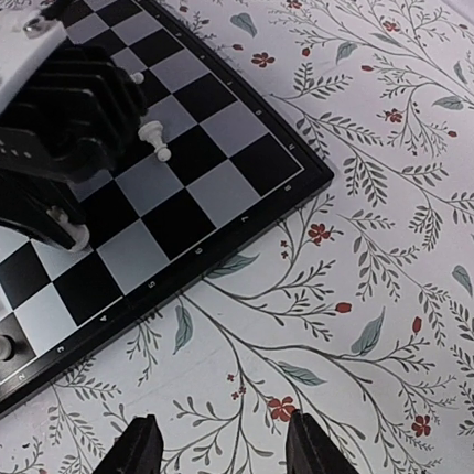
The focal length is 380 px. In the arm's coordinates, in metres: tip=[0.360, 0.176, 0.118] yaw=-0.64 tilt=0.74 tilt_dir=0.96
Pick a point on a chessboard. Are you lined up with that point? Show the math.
Chessboard: pixel (169, 221)
Going straight down, the gripper lands at: (226, 391)
Offset right in the image ≈ -0.030 m
Offset up in the image ≈ 0.095 m
Image right, in the arm's axes = (cos(yaw), sin(yaw)) = (cos(-0.64), sin(-0.64)) = (0.802, -0.597)
Image up, in the arm's axes = (-sin(yaw), cos(yaw)) = (0.597, 0.802)
Move = offset right × image right + offset up × image up = -0.030 × (0.802, -0.597) + 0.095 × (0.597, 0.802) = (0.033, 0.094) m
Goal = tip + move = (0.360, 0.176) + (0.033, 0.094) = (0.393, 0.270) m
Length of the move = √(0.033² + 0.094²) = 0.100 m
Lined up (within 0.02 m)? 0.100 ≥ 0.02, so no
